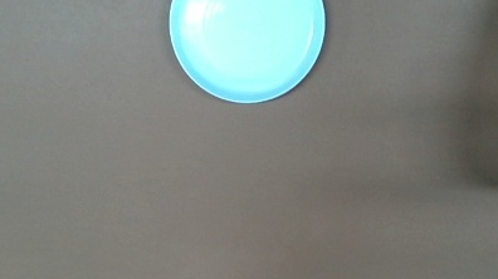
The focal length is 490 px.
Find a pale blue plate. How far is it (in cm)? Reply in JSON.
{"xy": [245, 14], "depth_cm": 58.8}
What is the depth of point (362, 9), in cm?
58.7
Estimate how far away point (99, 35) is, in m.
0.61
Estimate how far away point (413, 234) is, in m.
0.65
